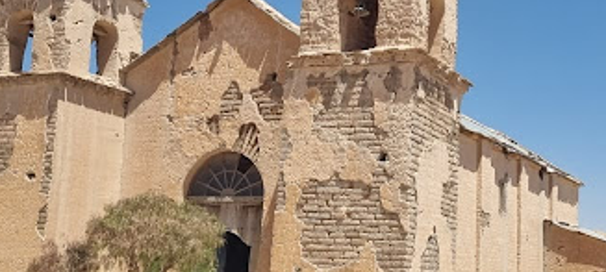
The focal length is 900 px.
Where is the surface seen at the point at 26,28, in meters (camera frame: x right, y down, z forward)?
(-5.58, -2.19, 19.04)

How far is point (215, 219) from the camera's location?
53.8ft

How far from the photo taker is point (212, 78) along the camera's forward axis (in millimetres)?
17928

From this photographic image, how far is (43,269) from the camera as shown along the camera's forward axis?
55.3ft

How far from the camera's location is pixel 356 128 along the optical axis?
15003mm

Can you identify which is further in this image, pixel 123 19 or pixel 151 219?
pixel 123 19

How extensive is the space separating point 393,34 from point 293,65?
188 cm

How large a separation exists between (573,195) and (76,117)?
16.5 m

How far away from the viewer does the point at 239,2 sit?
1790 cm

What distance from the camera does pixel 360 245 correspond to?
1458cm

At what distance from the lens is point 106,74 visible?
63.6 feet

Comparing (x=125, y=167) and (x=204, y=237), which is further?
(x=125, y=167)

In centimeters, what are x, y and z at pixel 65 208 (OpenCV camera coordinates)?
(-433, 132, 1724)

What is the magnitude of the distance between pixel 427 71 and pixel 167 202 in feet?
16.4

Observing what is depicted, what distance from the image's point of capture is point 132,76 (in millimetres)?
18903

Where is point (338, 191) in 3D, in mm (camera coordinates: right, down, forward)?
(587, 917, 14945)

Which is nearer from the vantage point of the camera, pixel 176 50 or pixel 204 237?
pixel 204 237

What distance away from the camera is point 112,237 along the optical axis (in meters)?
15.4

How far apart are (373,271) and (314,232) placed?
127 centimetres

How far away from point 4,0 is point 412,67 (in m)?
8.77

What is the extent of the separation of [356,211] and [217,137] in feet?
13.1
